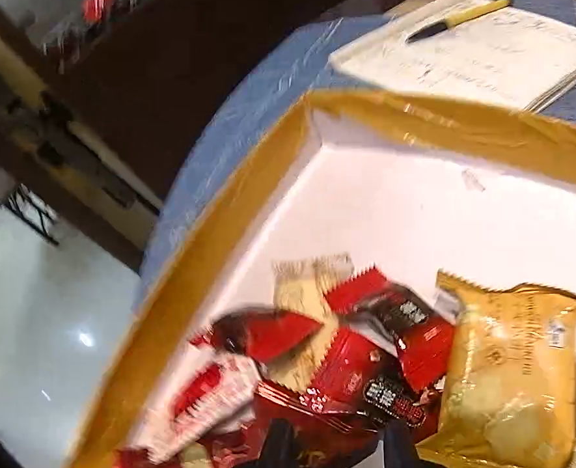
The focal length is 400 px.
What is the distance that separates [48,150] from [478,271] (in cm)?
115.5

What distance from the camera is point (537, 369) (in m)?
0.115

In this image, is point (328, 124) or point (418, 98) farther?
point (328, 124)

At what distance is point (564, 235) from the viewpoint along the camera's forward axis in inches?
6.35

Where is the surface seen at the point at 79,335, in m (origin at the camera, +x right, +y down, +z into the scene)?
(-0.922, 0.387, 1.547)

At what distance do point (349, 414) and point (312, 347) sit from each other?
3.7 centimetres

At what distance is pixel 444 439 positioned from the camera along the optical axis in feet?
0.369

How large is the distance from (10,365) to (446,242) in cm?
233.9

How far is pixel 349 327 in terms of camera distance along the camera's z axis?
16.5 cm

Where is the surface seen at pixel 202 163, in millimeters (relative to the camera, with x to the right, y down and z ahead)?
(-83, -70, 380)

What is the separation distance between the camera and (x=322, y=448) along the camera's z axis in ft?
0.445

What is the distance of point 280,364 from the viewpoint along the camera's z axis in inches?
6.48

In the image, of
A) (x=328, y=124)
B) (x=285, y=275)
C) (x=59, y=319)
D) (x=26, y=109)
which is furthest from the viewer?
(x=59, y=319)

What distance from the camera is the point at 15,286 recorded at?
2.153 m

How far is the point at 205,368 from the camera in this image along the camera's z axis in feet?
0.614

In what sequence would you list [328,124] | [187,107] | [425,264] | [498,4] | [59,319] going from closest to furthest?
[425,264] < [328,124] < [498,4] < [187,107] < [59,319]

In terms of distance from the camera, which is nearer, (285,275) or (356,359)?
(356,359)

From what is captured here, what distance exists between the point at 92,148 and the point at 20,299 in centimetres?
153.6

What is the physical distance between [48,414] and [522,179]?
1.846 meters

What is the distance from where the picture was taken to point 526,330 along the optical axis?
0.123m

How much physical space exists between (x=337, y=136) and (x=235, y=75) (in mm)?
1035

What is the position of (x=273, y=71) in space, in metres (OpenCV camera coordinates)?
(-0.022, -0.193, 0.449)

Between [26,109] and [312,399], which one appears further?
[26,109]
